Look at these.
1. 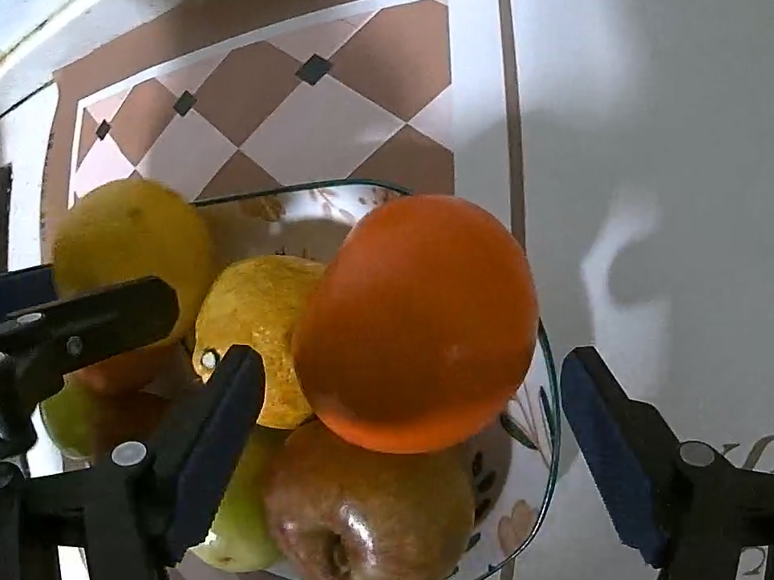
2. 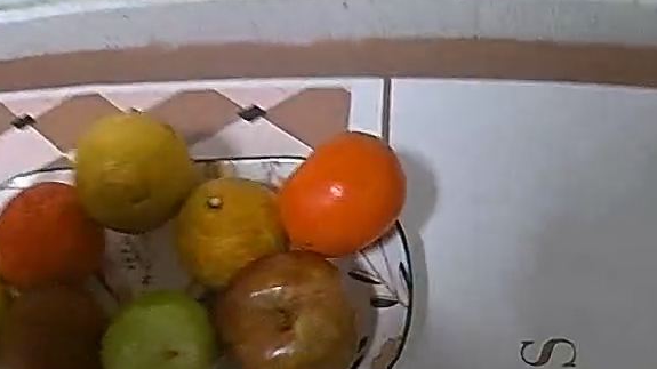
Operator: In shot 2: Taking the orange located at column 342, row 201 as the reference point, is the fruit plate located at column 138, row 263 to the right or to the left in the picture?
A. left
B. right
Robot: A.
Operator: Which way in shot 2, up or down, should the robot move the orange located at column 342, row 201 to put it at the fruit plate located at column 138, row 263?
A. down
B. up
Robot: A.
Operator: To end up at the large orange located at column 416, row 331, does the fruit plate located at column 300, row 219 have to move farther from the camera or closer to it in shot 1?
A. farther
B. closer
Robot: B.
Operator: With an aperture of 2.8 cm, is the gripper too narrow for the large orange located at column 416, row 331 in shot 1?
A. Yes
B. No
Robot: A.
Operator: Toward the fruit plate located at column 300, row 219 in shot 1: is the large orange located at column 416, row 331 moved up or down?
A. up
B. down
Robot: A.
